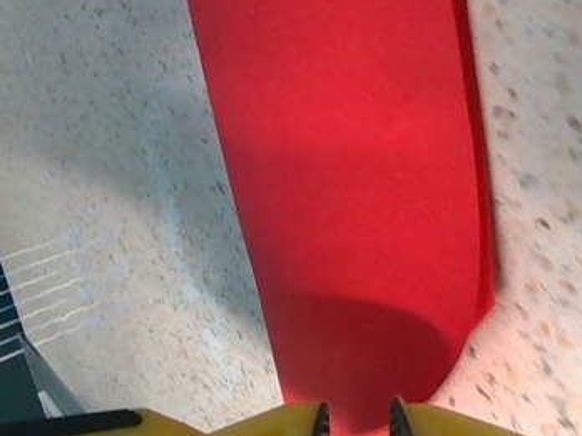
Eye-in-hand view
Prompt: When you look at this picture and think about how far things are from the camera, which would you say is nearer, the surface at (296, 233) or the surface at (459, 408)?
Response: The surface at (459, 408).

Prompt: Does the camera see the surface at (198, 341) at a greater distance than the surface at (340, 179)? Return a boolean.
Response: True

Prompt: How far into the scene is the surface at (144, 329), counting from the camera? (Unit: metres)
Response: 0.349 m.

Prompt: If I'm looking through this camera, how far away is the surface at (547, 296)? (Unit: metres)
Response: 0.120 m.

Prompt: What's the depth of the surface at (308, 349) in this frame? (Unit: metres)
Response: 0.198 m.

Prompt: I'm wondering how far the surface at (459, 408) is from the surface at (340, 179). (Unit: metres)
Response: 0.061 m.

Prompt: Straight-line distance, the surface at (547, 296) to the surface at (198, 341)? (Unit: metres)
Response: 0.192 m.

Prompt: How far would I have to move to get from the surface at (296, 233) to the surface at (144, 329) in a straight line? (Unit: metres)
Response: 0.193 m.

